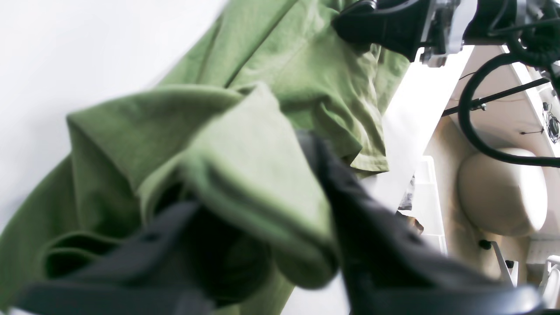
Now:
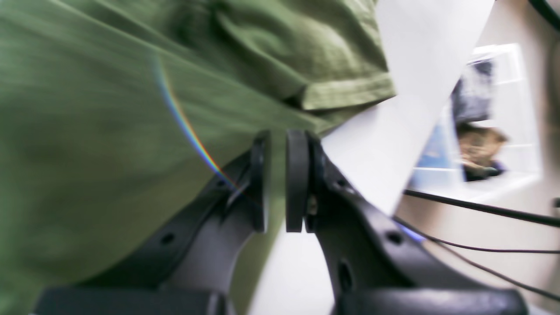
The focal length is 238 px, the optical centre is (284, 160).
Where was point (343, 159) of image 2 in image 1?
hidden
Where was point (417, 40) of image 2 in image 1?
[398, 141]
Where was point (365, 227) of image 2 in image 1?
on the gripper
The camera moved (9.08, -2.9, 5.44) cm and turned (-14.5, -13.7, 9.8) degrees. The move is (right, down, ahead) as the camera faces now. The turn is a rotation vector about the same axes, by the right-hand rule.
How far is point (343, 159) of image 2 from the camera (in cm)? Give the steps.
In image 1: hidden, so can't triangulate
Depth by eye ≈ 17.2 cm
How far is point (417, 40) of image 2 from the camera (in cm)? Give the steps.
In image 1: (398, 141)
Lens distortion: small
Without the rotation = (398, 141) rotated by (14.5, 13.7, -9.8) degrees = (479, 38)
Shift in x = 479 - 417 = 62 px
Pixels from centre = 479 - 284 = 195 px
Depth = (focal length · move right - pixels from centre · move ahead) / shift = (238 · 9.08 - 195 · 5.44) / 62 = (2161.04 - 1060.8) / 62 = 1100.24 / 62 = 17.7 cm
